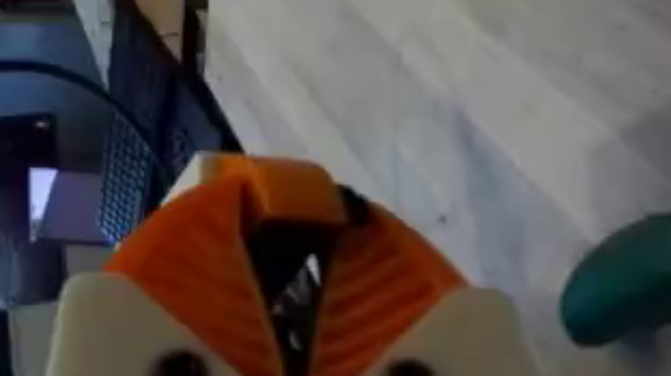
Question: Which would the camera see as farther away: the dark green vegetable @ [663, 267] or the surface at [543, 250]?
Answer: surface at [543, 250]

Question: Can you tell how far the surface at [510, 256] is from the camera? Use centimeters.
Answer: 38

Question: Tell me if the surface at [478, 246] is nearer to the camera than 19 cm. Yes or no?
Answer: No.

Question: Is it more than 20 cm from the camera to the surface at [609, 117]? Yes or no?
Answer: Yes.

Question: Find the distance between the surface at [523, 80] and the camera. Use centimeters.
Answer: 36

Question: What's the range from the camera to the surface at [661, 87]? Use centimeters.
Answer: 29

